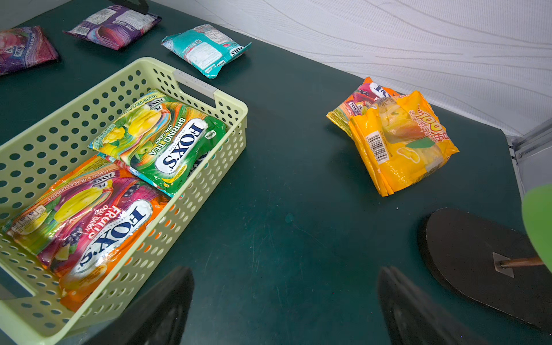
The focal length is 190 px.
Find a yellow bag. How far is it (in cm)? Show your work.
Position in the image: (405, 146)
Edges: (376, 102), (422, 178)
Span in the image = √((422 − 376)² + (178 − 102)²) = 89 px
Physical span ≈ 14.1 cm
Depth = focal length × physical span ÷ span in the image = 190 × 14.1 ÷ 89 = 30.1 cm
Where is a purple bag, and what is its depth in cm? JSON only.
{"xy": [116, 25], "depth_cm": 45.6}
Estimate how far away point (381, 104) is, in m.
0.357
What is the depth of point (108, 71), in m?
0.425
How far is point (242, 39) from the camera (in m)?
0.534
